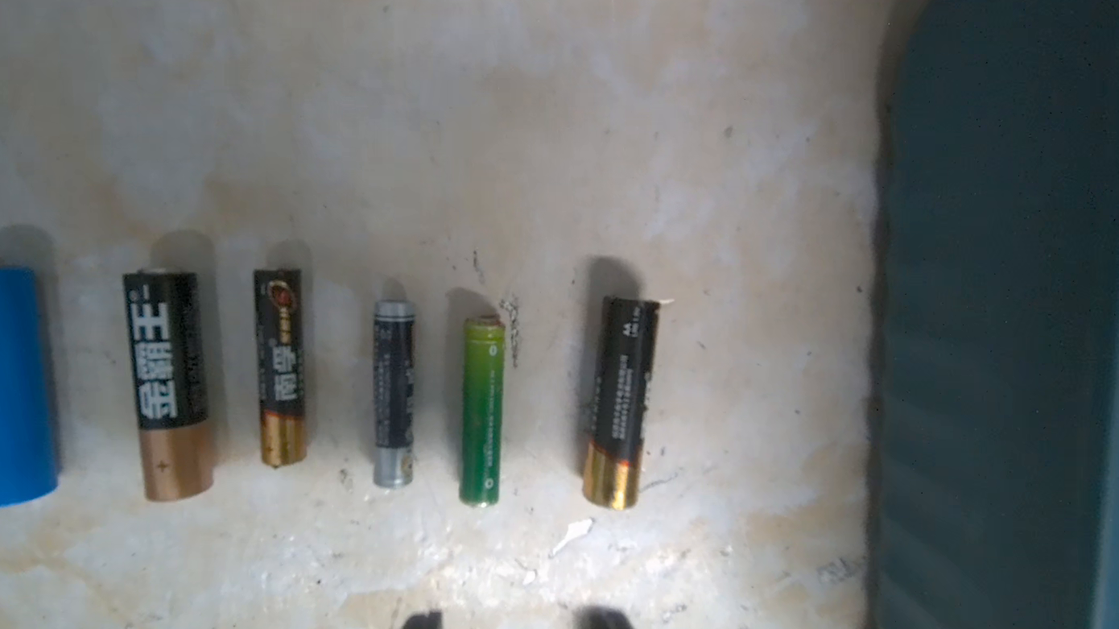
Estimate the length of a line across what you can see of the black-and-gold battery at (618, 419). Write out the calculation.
Physical size ≈ 4.8 cm
Endpoints: (608, 507), (632, 298)
Size in pixels = √((632 − 608)² + (507 − 298)²) = 210 px
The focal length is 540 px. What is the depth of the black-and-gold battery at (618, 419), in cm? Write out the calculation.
Distance from the camera = focal length × physical size ÷ size in pixels = 540 × 4.8 ÷ 210 = 12.3 cm
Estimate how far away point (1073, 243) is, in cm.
8.6
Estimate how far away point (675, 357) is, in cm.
14.3
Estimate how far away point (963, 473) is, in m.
0.112
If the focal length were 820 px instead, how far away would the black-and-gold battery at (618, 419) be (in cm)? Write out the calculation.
Distance from the camera = focal length × physical size ÷ size in pixels = 820 × 4.8 ÷ 210 = 18.7 cm
